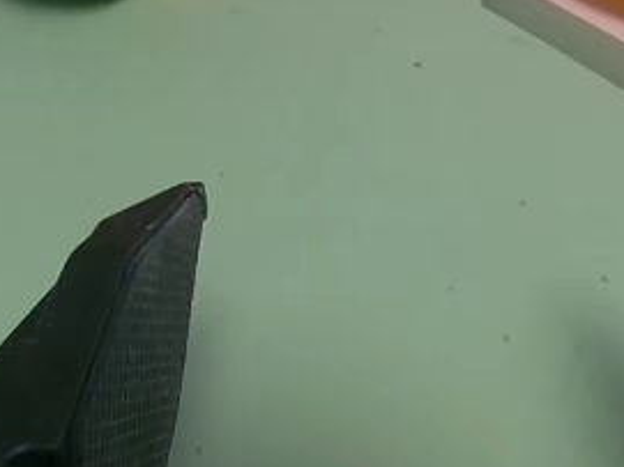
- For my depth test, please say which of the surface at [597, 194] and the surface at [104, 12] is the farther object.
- the surface at [104, 12]
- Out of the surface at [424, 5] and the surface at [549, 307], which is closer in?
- the surface at [549, 307]
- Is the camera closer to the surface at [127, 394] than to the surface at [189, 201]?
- yes
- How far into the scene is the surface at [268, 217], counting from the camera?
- 19.8 cm
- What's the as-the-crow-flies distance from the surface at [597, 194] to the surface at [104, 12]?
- 15.1 cm
